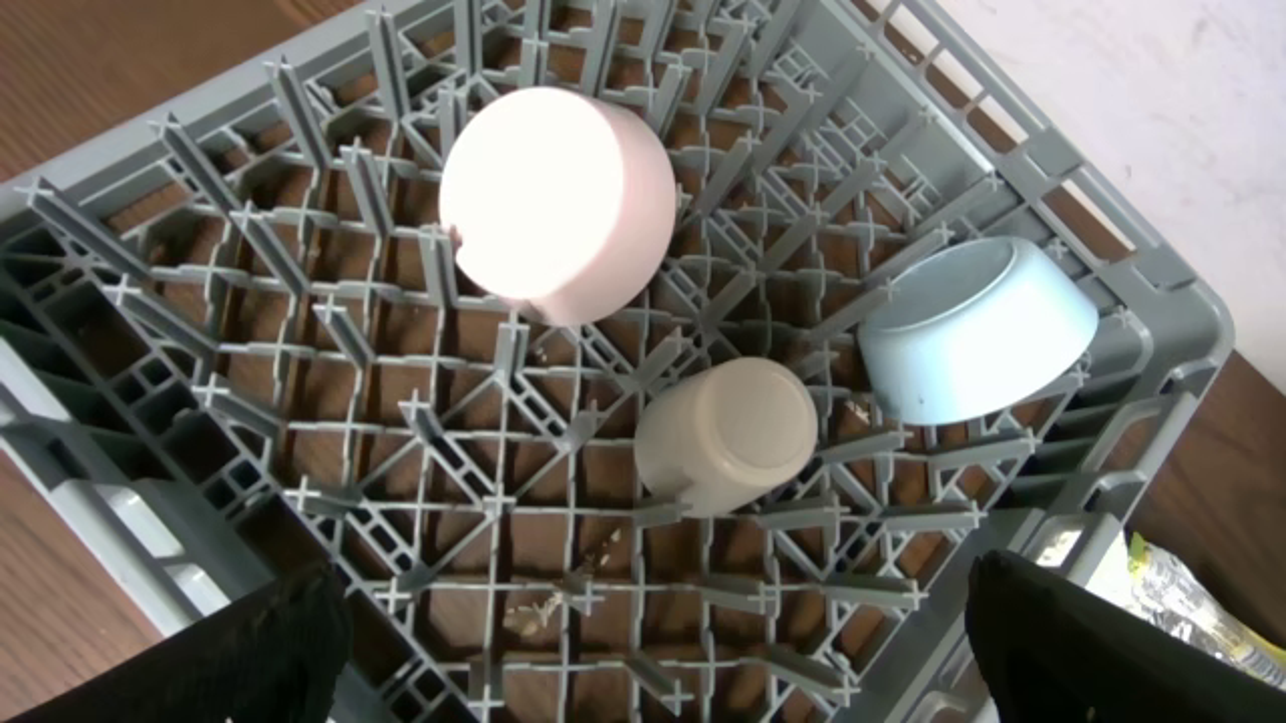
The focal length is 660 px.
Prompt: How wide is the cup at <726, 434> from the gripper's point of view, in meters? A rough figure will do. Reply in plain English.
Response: In reality, the cup at <726, 434> is 0.06 m wide.

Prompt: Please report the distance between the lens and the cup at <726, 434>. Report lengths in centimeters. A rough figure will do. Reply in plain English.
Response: Looking through the camera, the cup at <726, 434> is about 27 cm away.

